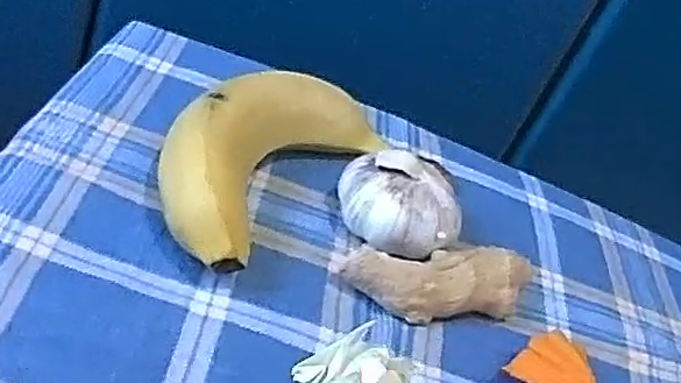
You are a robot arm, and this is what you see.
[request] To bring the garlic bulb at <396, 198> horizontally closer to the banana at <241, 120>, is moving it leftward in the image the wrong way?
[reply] no
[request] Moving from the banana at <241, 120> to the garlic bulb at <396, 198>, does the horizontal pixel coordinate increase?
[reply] yes
